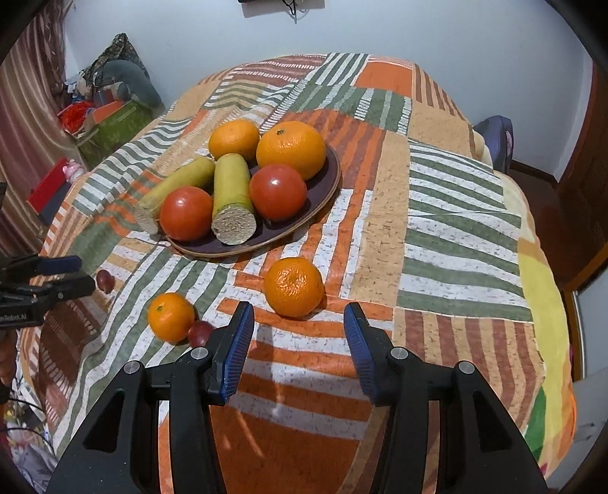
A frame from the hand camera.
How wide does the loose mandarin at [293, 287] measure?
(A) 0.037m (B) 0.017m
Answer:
(A)
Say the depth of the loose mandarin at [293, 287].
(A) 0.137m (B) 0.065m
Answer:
(A)
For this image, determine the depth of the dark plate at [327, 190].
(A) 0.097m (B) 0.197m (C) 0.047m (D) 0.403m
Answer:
(B)
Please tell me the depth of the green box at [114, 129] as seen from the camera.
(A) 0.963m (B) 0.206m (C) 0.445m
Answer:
(A)
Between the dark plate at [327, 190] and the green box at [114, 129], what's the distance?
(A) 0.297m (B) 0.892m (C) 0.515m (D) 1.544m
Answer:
(D)
